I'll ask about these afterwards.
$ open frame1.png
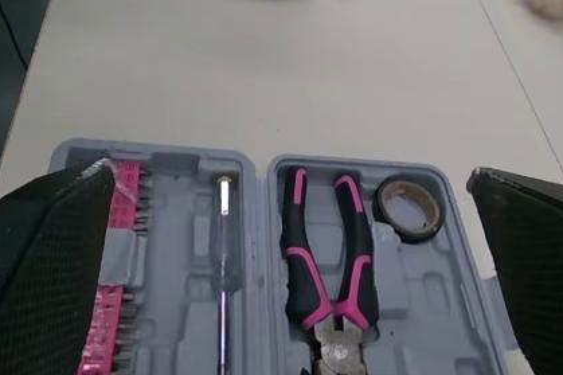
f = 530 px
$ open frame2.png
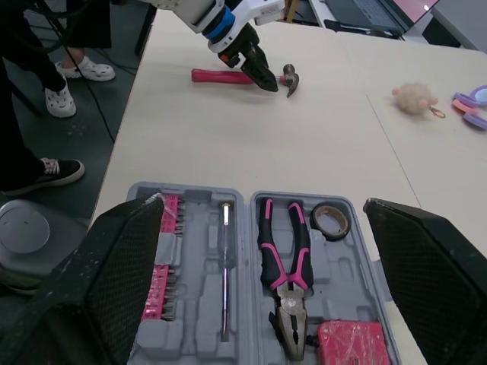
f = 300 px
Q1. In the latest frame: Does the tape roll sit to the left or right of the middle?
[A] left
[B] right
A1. B

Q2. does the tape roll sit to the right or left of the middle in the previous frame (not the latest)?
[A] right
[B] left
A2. A

